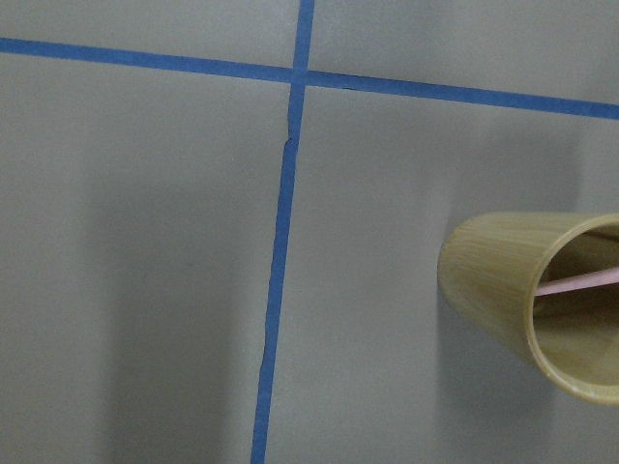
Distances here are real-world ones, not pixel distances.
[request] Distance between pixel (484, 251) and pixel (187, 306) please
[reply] 20.3 cm
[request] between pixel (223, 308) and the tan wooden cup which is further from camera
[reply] pixel (223, 308)
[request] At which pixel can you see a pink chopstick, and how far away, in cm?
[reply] (579, 283), 22.5 cm
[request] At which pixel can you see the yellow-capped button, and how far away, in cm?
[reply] not in this picture
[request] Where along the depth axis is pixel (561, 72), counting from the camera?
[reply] 31.2 cm
